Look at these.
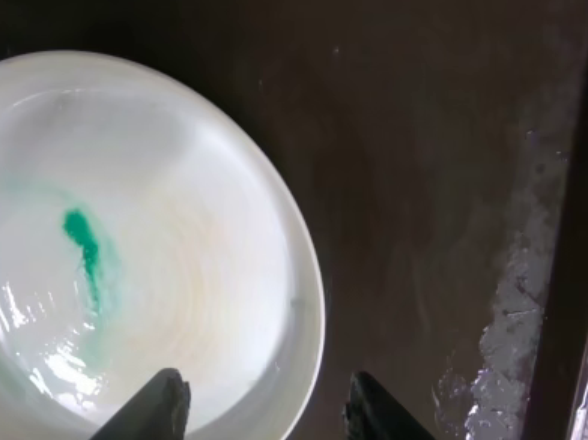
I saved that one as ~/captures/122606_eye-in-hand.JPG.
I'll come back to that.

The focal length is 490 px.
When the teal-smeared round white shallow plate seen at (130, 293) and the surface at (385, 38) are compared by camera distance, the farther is the teal-smeared round white shallow plate seen at (130, 293).
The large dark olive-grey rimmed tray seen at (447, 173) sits 179 millimetres from the camera.
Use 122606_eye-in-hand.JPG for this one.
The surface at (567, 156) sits 172 millimetres from the camera.
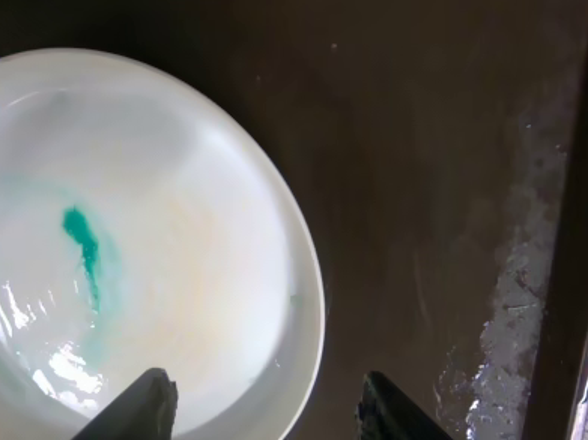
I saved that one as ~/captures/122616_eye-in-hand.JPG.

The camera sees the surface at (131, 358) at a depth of 212 millimetres.
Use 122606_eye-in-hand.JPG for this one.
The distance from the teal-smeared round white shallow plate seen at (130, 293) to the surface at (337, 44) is 128 millimetres.
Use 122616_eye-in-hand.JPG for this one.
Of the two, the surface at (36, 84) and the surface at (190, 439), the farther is the surface at (190, 439).
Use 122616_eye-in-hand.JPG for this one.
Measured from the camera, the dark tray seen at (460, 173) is 178 millimetres away.
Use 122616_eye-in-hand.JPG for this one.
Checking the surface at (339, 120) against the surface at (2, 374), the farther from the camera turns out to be the surface at (2, 374).
